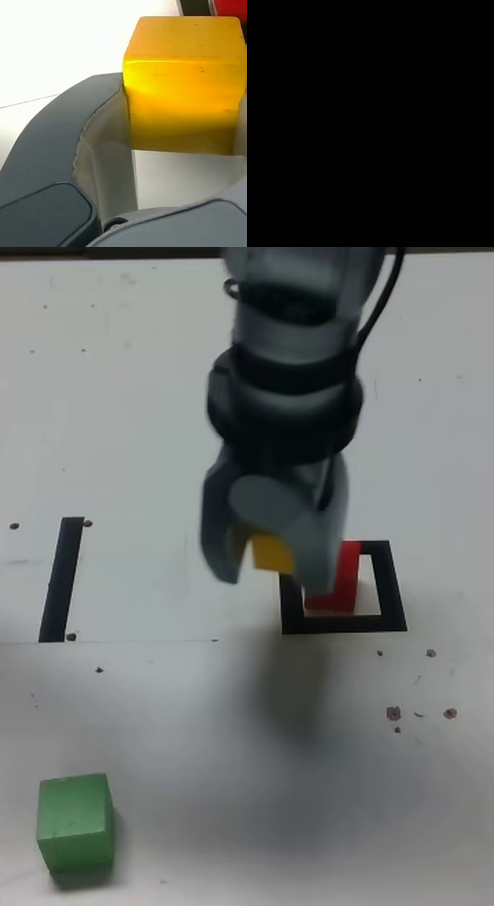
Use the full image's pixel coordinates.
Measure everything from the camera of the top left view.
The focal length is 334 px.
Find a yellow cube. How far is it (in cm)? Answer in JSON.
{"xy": [185, 81], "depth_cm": 10.5}
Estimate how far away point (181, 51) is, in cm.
10.7
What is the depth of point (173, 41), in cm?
11.4
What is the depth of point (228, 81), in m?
0.10
